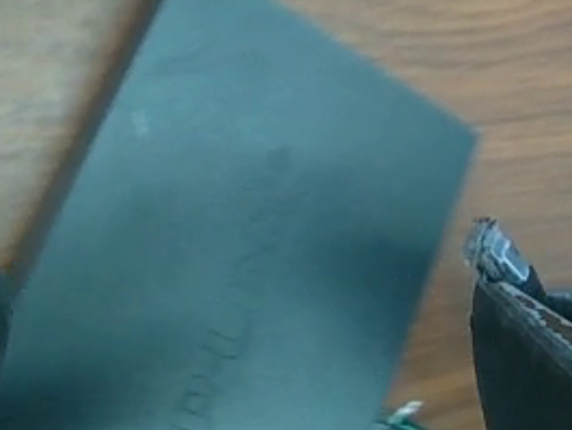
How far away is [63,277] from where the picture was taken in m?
0.187

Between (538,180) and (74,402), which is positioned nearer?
(74,402)

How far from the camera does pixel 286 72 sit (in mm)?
212

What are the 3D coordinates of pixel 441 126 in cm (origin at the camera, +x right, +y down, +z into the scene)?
(4.3, -2.5, 23.4)

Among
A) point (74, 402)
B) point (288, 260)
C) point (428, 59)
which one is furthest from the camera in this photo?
point (428, 59)

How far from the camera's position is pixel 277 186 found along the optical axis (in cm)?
21.1

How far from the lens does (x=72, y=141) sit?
0.697 feet

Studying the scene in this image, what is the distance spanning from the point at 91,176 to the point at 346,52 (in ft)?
0.247

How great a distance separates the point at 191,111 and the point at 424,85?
0.302 feet

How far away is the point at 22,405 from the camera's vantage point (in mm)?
183

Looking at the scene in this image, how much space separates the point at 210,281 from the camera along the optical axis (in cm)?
20.3

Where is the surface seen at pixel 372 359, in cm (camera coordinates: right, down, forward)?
(2.3, 3.8, 22.3)

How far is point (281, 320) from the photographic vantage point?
0.694ft

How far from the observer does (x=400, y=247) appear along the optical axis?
22.8 centimetres

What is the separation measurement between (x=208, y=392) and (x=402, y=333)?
0.057 meters

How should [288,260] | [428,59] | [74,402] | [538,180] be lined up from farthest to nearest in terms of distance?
1. [538,180]
2. [428,59]
3. [288,260]
4. [74,402]

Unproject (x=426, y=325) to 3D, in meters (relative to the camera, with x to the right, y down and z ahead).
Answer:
(0.043, 0.034, 0.262)

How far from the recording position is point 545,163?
0.284 meters

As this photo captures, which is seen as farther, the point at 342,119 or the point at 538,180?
the point at 538,180

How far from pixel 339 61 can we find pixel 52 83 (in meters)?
0.074

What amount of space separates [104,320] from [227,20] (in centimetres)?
7.7

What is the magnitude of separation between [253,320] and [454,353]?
0.086m

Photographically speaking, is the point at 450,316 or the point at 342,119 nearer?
the point at 342,119
